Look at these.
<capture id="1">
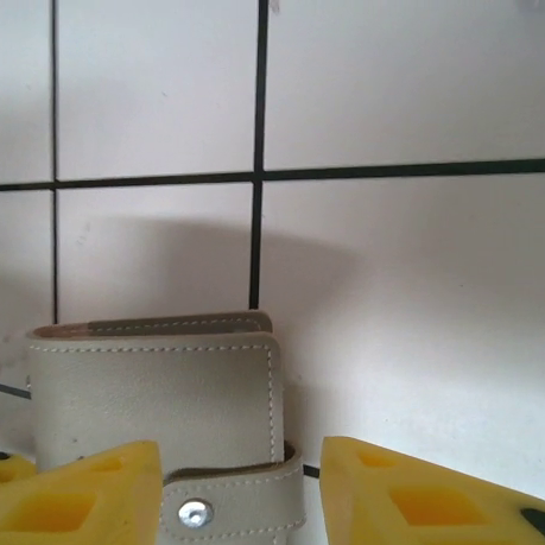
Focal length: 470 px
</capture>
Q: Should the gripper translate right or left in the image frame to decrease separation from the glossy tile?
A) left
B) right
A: A
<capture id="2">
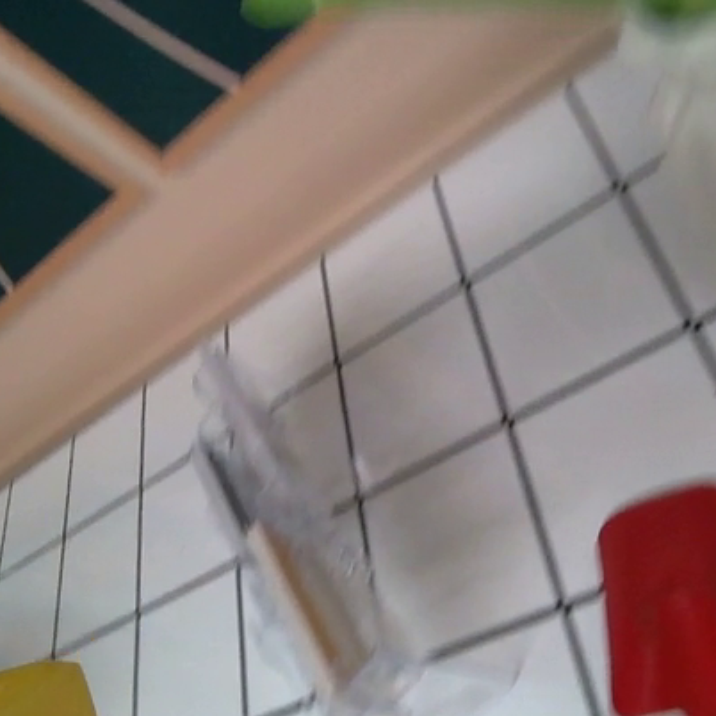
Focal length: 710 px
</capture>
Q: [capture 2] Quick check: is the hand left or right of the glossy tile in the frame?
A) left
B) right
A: A
